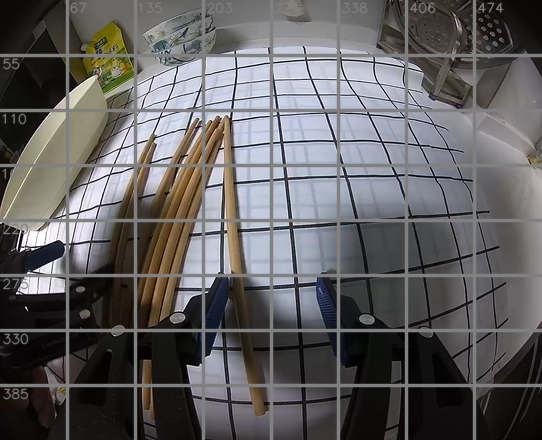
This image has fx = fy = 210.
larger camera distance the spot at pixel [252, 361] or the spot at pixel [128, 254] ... the spot at pixel [128, 254]
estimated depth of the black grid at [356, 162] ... 15.6 centimeters
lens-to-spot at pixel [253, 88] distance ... 20.3 centimeters
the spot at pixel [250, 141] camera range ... 17.0 centimeters
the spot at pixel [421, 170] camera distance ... 14.9 centimeters
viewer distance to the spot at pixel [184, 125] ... 18.7 centimeters
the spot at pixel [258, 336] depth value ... 11.6 centimeters
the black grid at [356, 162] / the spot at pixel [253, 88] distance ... 15.2 centimeters
